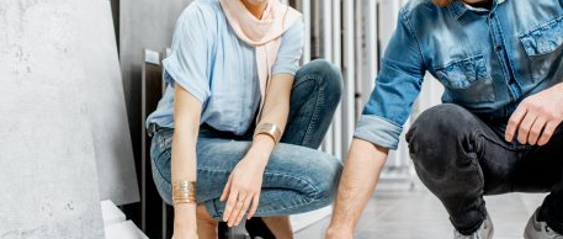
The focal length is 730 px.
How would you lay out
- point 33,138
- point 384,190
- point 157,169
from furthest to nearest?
point 384,190 > point 157,169 > point 33,138

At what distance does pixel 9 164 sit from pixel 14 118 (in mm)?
94

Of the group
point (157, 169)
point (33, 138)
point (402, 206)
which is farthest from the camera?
point (402, 206)

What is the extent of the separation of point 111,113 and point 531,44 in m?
1.01

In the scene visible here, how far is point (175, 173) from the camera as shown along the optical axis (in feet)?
4.92

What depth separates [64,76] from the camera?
1.59 meters

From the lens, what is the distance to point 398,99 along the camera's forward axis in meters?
1.60

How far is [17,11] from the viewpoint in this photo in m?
1.48

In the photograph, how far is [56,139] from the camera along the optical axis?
1.53m

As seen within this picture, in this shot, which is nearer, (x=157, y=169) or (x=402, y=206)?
(x=157, y=169)

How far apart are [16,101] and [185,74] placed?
1.23 ft

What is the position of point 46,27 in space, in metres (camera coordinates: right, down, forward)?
(-0.51, -0.20, 1.56)

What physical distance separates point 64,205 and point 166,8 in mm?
830

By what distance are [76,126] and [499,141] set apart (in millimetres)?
955

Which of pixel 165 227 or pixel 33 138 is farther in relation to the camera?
pixel 165 227

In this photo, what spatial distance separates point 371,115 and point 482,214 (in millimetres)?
391

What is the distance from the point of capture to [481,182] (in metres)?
1.66

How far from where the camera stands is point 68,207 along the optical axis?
1535 mm

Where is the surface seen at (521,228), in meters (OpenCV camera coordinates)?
(0.84, 0.38, 2.61)

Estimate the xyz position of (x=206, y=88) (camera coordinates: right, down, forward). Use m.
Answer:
(-0.17, -0.07, 1.65)

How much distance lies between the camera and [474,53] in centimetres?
164

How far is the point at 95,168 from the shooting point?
1.66 metres

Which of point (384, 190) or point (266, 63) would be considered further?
point (384, 190)
